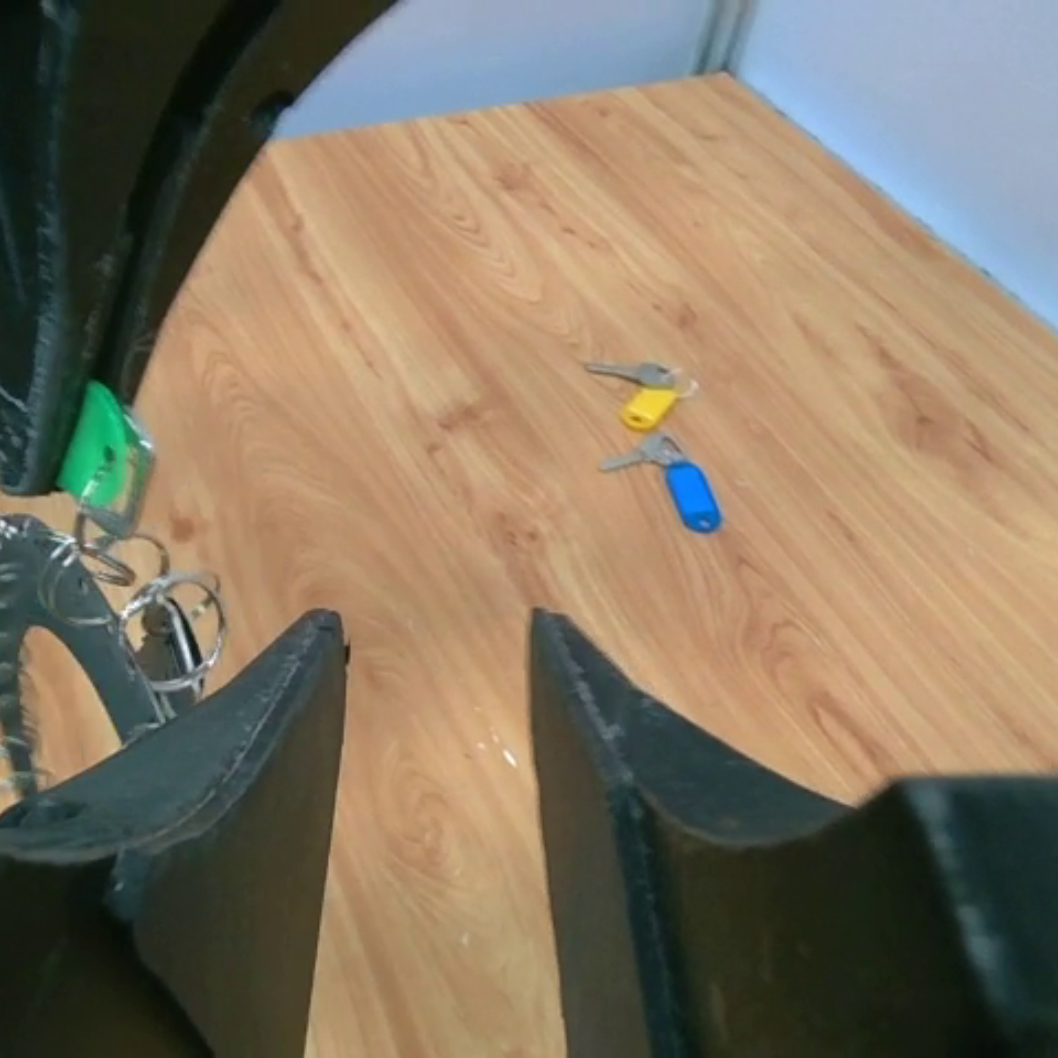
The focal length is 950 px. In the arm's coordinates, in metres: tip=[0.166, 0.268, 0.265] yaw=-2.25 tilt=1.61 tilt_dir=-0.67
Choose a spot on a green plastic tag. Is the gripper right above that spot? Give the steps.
Green plastic tag: pixel (104, 474)
Going straight down, the gripper lands at: (361, 1040)
Gap right in the picture: about -0.051 m
Gap up in the picture: about 0.025 m
Picture right, in the arm's axes = (cos(yaw), sin(yaw)) = (cos(-2.25), sin(-2.25)) = (-0.628, -0.778)
Picture up, in the arm's axes = (-sin(yaw), cos(yaw)) = (0.778, -0.628)
Move = gap right * picture right + gap up * picture up = -0.051 * (-0.628, -0.778) + 0.025 * (0.778, -0.628) = (0.051, 0.024) m
Target = tip + move = (0.166, 0.268) + (0.051, 0.024) = (0.217, 0.292) m
Length of the move = sqrt(0.051^2 + 0.024^2) = 0.056 m
Lined up (within 0.02 m)? 0.056 >= 0.02, so no
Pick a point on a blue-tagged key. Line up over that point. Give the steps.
Blue-tagged key: pixel (688, 486)
Going straight down, the gripper lands at: (361, 1040)
Gap right in the picture: about 0.160 m
Gap up in the picture: about 0.274 m
Picture right, in the arm's axes = (cos(yaw), sin(yaw)) = (cos(-2.25), sin(-2.25)) = (-0.628, -0.778)
Picture up, in the arm's axes = (-sin(yaw), cos(yaw)) = (0.778, -0.628)
Move = gap right * picture right + gap up * picture up = 0.160 * (-0.628, -0.778) + 0.274 * (0.778, -0.628) = (0.113, -0.297) m
Target = tip + move = (0.166, 0.268) + (0.113, -0.297) = (0.279, -0.029) m
Length of the move = sqrt(0.113^2 + (-0.297)^2) = 0.318 m
Lined up to begin with (within 0.02 m)? 0.318 >= 0.02, so no
